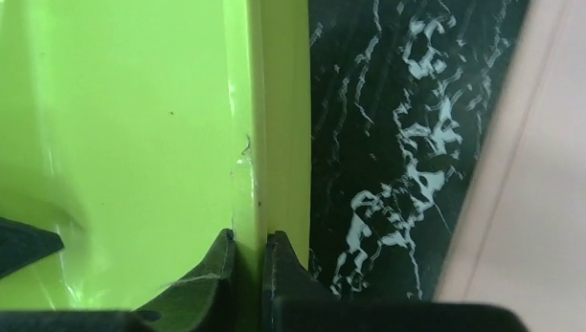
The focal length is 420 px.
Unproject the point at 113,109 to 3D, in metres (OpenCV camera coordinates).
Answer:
(-0.104, -0.033, 0.237)

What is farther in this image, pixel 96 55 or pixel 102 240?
pixel 102 240

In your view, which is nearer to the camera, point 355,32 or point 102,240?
point 102,240

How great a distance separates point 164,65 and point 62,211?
0.439 ft

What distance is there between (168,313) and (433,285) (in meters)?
0.272

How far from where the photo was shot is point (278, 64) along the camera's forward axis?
5.26 inches

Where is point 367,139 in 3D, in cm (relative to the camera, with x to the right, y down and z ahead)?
(5.8, -2.1, 33.0)

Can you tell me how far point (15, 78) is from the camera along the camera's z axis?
26.8cm

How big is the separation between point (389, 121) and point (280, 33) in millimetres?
201

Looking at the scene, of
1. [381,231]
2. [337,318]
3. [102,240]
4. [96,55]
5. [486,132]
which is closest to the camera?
[337,318]

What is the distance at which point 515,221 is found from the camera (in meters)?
0.205

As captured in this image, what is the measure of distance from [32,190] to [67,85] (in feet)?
0.281

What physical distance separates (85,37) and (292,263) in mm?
205

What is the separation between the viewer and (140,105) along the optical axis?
22.8 centimetres

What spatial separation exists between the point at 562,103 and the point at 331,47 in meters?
0.186

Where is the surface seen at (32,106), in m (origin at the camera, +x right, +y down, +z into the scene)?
(-0.174, -0.040, 0.270)

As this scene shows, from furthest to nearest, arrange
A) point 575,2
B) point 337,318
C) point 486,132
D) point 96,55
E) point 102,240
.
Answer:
1. point 486,132
2. point 102,240
3. point 96,55
4. point 575,2
5. point 337,318

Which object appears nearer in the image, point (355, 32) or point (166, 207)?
point (166, 207)

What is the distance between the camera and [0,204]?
0.924 ft

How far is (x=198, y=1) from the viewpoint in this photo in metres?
0.204

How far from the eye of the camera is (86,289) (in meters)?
0.274

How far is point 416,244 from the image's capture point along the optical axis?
31.1cm

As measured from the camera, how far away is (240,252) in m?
0.121
